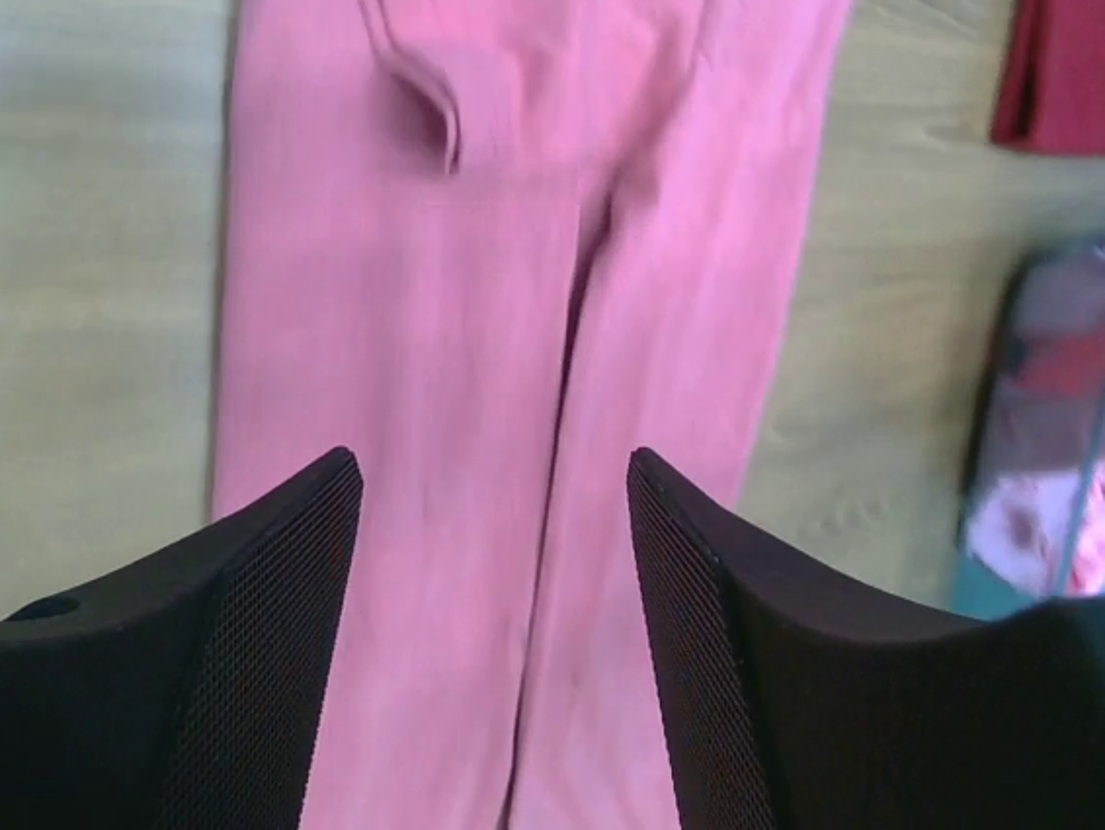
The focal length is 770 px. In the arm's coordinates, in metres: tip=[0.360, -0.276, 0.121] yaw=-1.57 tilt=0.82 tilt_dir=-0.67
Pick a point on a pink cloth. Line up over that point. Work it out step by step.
Pink cloth: at (530, 112)
Where the gripper would land: (313, 347)
Error right in the picture: about 0.076 m
Error up in the picture: about 0.069 m
Picture right, in the arm's axes = (cos(yaw), sin(yaw)) = (cos(-1.57), sin(-1.57)) = (0.001, -1.000)
Picture up, in the arm's axes = (-sin(yaw), cos(yaw)) = (1.000, 0.001)
Move = error right * picture right + error up * picture up = 0.076 * (0.001, -1.000) + 0.069 * (1.000, 0.001) = (0.069, -0.076) m
Goal = tip + move = (0.360, -0.276) + (0.069, -0.076) = (0.429, -0.352) m
Length of the move = sqrt(0.069^2 + (-0.076)^2) = 0.103 m
Already lined up (within 0.02 m)? 0.103 >= 0.02, so no
